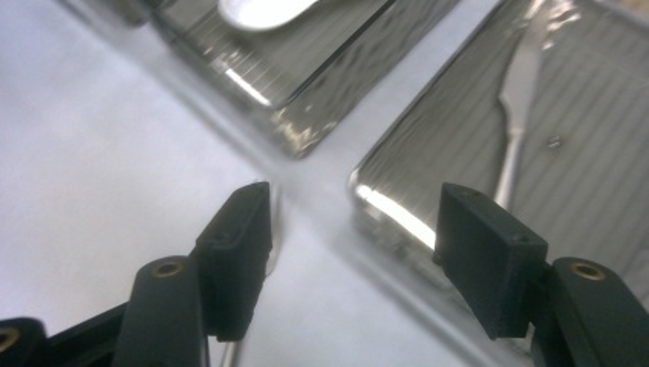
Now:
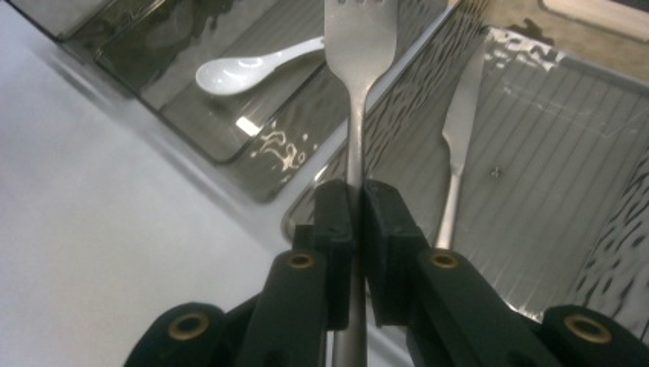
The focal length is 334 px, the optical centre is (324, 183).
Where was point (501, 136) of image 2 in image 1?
[563, 103]
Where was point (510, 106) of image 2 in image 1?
[575, 69]
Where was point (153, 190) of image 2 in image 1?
[167, 135]
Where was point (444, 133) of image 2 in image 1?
[504, 95]
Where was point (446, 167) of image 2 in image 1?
[501, 133]
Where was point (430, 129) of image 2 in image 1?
[486, 89]
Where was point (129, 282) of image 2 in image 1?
[141, 237]
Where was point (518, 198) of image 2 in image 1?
[577, 170]
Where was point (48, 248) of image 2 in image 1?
[42, 194]
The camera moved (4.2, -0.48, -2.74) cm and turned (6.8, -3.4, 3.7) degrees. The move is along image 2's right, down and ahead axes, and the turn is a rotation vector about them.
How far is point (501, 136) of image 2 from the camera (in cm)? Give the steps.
In image 1: (563, 103)
Lens distortion: small
Corrected for the turn = (563, 103) rotated by (-6.8, 3.4, -3.7) degrees = (583, 125)
Parallax in x = 583 - 501 = 82 px
Pixels from centre = 583 - 324 = 259 px
Depth = (focal length * move right - pixels from centre * move ahead) / parallax = (334 * 4.2 - 259 * (-2.74)) / 82 = (1402.8 - (-709.66)) / 82 = 2112.46 / 82 = 25.8 cm
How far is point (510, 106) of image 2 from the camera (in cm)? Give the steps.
In image 1: (575, 69)
Lens distortion: small
Corrected for the turn = (575, 69) rotated by (-6.8, 3.4, -3.7) degrees = (591, 91)
Parallax in x = 591 - 510 = 81 px
Pixels from centre = 591 - 324 = 267 px
Depth = (focal length * move right - pixels from centre * move ahead) / parallax = (334 * 4.2 - 267 * (-2.74)) / 81 = (1402.8 - (-731.58)) / 81 = 2134.38 / 81 = 26.4 cm
